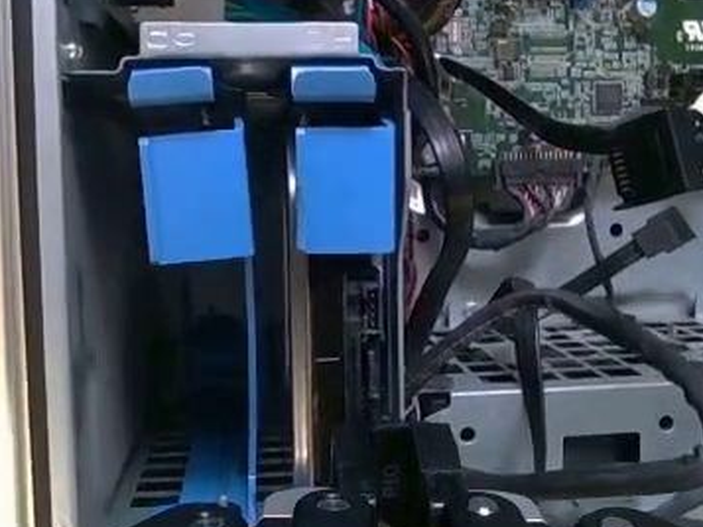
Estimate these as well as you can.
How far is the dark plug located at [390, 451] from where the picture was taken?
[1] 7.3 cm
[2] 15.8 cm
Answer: 2
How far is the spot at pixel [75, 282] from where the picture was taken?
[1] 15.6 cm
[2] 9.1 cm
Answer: 1
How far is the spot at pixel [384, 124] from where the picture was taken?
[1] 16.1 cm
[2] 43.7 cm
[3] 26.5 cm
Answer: 1
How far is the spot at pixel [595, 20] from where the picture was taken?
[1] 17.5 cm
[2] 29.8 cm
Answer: 2
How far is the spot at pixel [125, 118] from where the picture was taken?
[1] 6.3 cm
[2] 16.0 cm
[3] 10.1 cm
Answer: 2
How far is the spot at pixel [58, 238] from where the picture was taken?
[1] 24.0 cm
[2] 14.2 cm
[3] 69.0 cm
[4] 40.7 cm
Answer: 2
